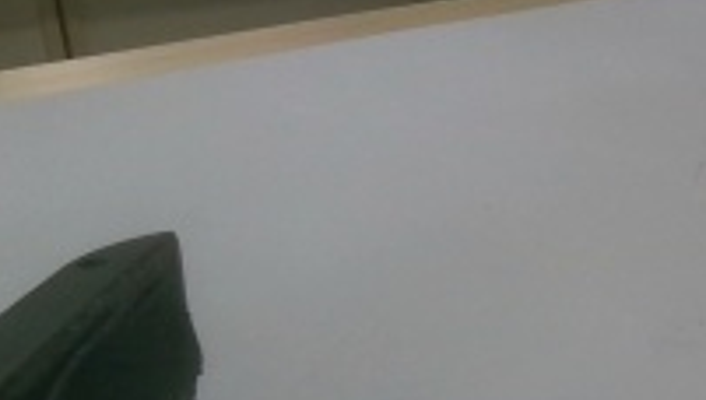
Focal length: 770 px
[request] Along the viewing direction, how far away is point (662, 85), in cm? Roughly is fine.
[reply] 41
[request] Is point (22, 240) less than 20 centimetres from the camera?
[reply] No.
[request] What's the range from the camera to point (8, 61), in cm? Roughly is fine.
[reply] 142
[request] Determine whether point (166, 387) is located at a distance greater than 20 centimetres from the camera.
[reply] No.
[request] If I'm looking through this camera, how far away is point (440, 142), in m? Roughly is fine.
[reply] 0.35
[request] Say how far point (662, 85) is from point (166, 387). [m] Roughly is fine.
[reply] 0.39
